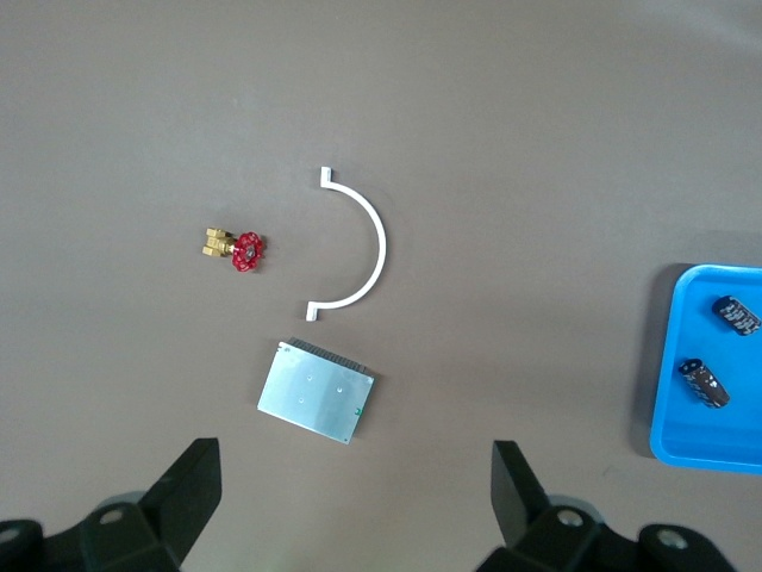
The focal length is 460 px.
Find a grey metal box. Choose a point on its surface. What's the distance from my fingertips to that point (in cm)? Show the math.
Where the fingertips would meet: at (355, 465), depth ≈ 16.4 cm
Grey metal box: at (317, 391), depth ≈ 59.8 cm
Forward = object depth - fingertip depth = 59.8 - 16.4 = 43.4 cm
Right of the fingertips ≈ -7.7 cm
Down from the fingertips ≈ 6.8 cm
Distance = √(forward² + right² + down²) = √(43.4² + (-7.7)² + 6.8²) = 44.6 cm
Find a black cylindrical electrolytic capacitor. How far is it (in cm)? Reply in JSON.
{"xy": [706, 384], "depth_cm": 57.3}
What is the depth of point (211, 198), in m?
0.608
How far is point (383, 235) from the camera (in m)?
0.585
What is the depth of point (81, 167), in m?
0.612
